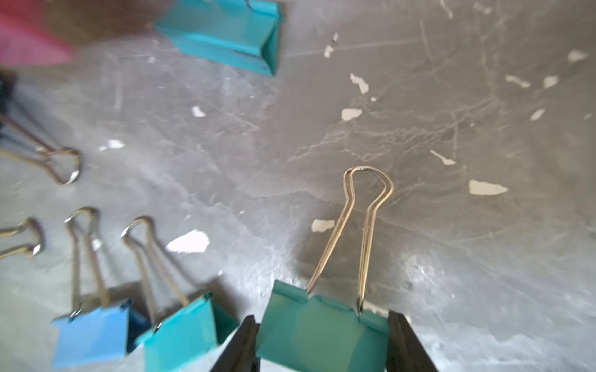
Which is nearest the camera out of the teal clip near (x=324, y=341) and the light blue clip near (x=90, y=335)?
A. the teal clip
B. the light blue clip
A
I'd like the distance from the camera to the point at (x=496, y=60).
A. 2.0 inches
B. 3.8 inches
B
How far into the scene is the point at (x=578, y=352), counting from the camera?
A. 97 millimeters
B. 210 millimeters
A
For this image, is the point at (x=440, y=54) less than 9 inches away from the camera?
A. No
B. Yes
B
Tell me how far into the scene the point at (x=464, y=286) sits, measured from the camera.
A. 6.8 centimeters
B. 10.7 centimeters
B
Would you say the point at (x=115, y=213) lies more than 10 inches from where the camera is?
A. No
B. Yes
A
